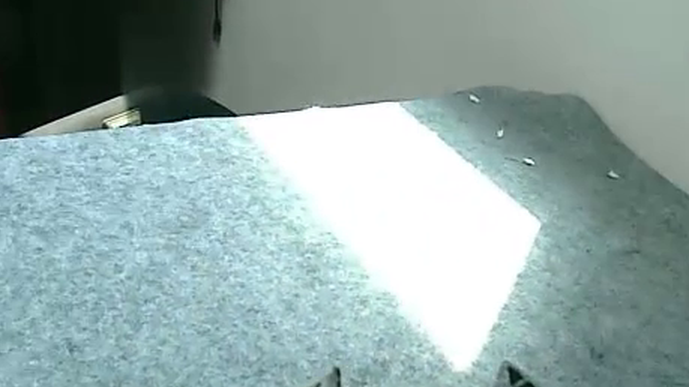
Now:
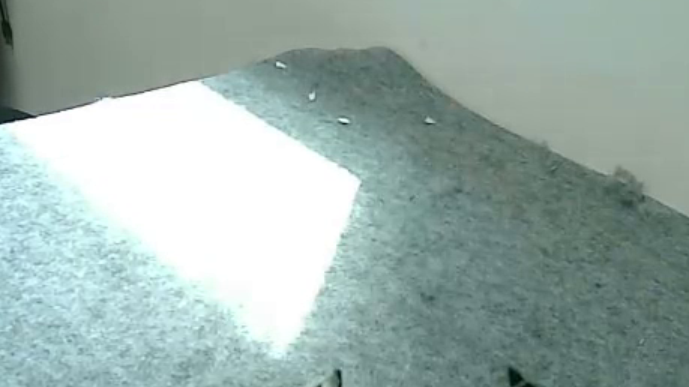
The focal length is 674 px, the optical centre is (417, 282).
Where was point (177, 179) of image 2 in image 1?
[371, 193]
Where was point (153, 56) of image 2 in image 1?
[346, 71]
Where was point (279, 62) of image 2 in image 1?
[473, 95]
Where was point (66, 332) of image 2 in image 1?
[263, 318]
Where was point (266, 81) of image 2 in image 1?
[459, 112]
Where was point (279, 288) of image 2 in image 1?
[454, 315]
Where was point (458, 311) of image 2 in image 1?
[626, 374]
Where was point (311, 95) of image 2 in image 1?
[500, 132]
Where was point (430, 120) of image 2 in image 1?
[613, 175]
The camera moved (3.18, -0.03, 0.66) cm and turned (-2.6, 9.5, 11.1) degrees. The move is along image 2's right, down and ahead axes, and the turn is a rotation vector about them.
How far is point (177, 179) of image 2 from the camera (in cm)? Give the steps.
Same point in image 1: (371, 193)
Lens distortion: small
Without the rotation = (371, 193) rotated by (2.6, -9.5, -11.1) degrees = (236, 181)
Parallax in x = 236 − 177 = 59 px
Pixels from centre = 236 − 417 = -181 px
Depth = (focal length × move right − pixels from centre × move ahead) / parallax = (674 × 3.18 − (-181) × 0.66) / 59 = (2143.32 − (-119.46)) / 59 = 2262.78 / 59 = 38.4 cm
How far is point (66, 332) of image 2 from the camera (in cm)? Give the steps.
Same point in image 1: (263, 318)
Lens distortion: small
Without the rotation = (263, 318) rotated by (2.6, -9.5, -11.1) degrees = (148, 330)
Parallax in x = 148 − 66 = 82 px
Pixels from centre = 148 − 417 = -269 px
Depth = (focal length × move right − pixels from centre × move ahead) / parallax = (674 × 3.18 − (-269) × 0.66) / 82 = (2143.32 − (-177.54)) / 82 = 2320.86 / 82 = 28.3 cm
